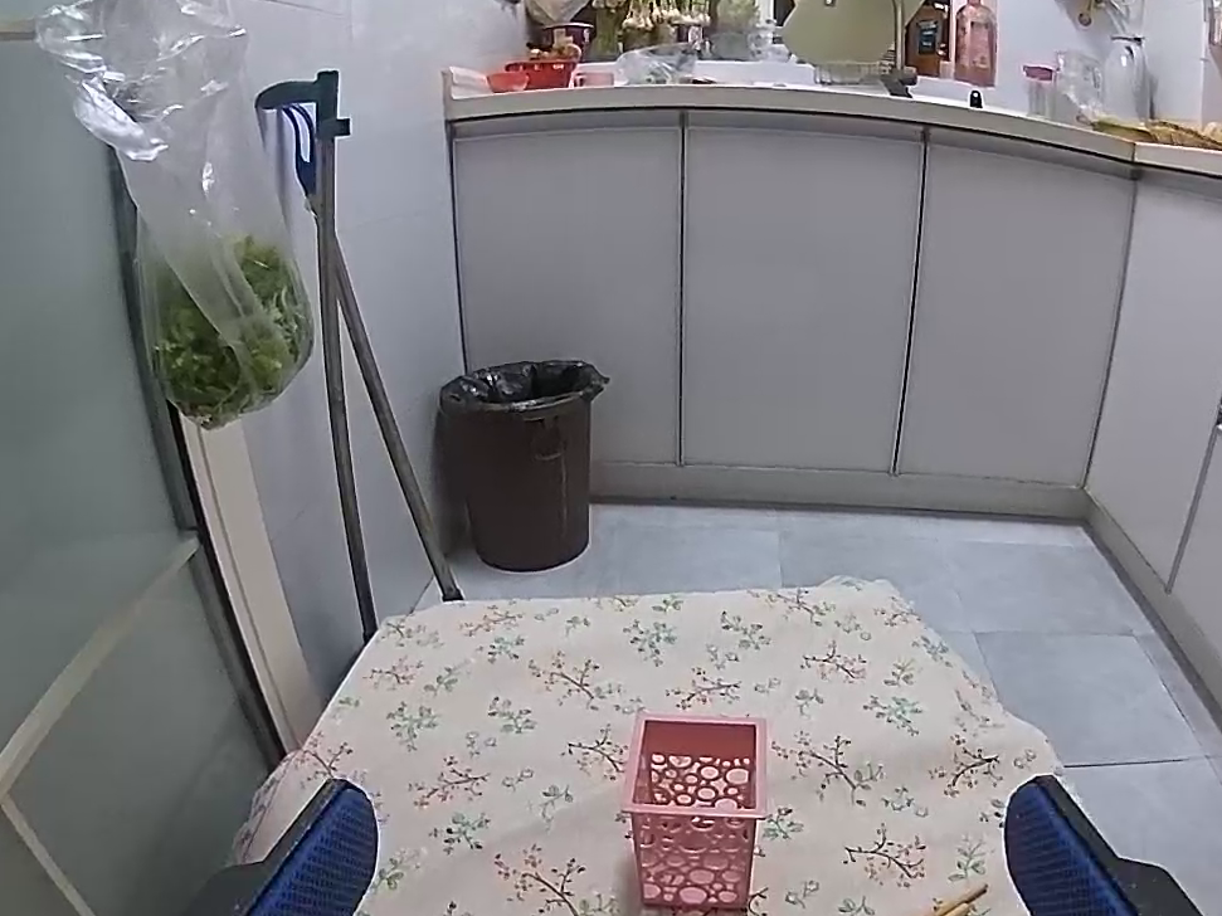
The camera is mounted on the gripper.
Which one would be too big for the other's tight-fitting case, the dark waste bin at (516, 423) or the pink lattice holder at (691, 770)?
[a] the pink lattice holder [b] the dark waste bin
[b]
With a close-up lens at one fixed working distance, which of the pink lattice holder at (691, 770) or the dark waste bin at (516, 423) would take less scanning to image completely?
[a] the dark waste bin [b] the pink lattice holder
[b]
